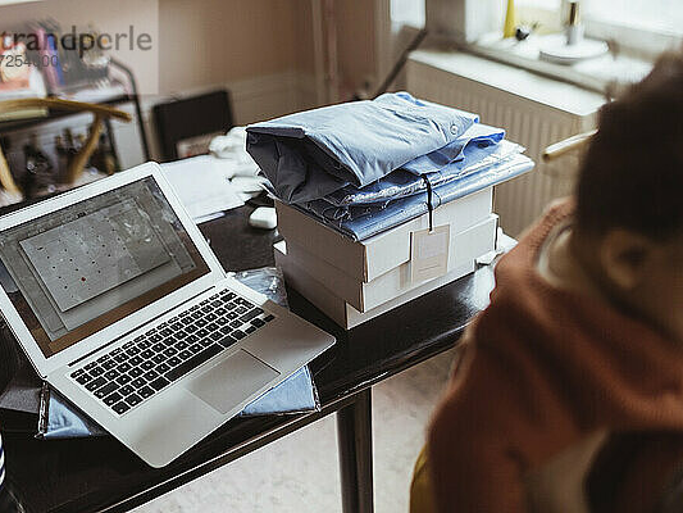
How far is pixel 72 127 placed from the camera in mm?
2956

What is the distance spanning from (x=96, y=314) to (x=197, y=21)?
2.32m

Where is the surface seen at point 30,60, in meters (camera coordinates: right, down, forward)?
(-1.13, -0.71, 2.72)

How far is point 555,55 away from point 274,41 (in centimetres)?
153

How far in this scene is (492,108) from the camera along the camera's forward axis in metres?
2.26

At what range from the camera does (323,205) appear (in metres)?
1.08

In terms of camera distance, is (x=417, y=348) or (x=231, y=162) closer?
(x=417, y=348)

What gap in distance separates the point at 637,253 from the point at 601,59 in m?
1.88

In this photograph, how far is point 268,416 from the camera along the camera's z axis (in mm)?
970

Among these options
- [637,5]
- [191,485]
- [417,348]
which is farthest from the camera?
[637,5]

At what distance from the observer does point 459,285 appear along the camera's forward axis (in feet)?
3.95

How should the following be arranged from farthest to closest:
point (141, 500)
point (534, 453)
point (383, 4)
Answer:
1. point (383, 4)
2. point (141, 500)
3. point (534, 453)

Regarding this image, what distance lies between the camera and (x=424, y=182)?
109 centimetres

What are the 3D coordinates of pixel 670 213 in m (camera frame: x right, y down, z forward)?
(0.21, -0.03, 0.48)

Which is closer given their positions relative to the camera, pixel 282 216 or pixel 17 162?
pixel 282 216

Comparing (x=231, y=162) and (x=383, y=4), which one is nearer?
(x=231, y=162)

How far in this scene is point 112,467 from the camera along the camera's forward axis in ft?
2.95

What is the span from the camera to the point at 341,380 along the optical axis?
3.35 ft

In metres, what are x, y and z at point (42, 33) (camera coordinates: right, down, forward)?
(-1.10, -0.82, 2.74)

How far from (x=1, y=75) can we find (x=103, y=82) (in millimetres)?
349

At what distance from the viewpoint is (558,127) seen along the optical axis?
205 centimetres

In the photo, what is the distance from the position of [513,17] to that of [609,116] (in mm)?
2139

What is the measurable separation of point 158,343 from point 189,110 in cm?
222
